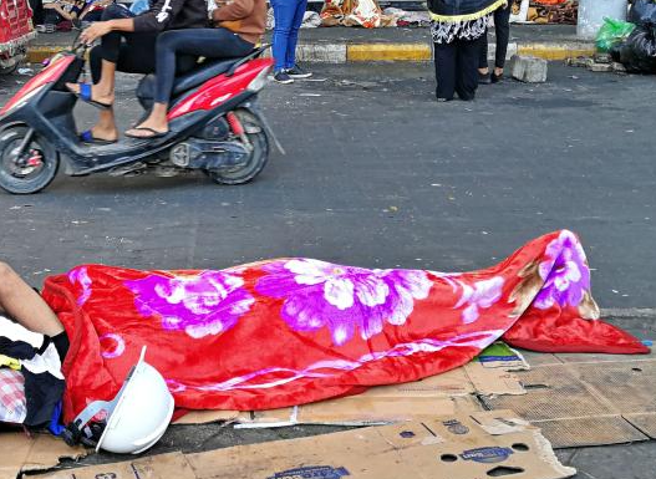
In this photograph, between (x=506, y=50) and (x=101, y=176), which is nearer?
(x=101, y=176)

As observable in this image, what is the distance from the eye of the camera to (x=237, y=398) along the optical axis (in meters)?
3.86

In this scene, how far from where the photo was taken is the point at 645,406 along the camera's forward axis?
12.8ft

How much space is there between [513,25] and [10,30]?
6724 mm

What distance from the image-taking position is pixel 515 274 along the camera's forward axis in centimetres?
437

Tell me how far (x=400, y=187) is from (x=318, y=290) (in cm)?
315

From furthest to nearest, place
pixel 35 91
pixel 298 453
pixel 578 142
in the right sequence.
1. pixel 578 142
2. pixel 35 91
3. pixel 298 453

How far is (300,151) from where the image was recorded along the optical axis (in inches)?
326

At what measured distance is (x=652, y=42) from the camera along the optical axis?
11.8 meters

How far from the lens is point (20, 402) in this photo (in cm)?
354

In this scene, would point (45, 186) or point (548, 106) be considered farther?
point (548, 106)

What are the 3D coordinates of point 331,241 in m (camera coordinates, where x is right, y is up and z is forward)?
(0.02, -0.01, 5.96)

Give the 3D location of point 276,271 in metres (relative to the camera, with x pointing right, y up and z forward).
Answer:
(-0.19, -0.12, 4.17)

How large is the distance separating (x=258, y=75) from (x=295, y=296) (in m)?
3.29

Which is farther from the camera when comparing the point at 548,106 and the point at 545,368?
the point at 548,106

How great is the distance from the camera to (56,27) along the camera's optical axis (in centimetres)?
1419

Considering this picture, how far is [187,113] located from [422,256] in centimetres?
208

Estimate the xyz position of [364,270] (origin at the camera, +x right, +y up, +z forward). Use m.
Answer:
(0.14, -0.12, 4.28)

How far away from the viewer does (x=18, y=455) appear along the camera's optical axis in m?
3.50

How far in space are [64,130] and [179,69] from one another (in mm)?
829

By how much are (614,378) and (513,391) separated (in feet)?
1.30

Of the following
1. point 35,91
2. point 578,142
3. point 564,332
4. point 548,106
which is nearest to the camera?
point 564,332

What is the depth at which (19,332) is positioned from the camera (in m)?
3.62
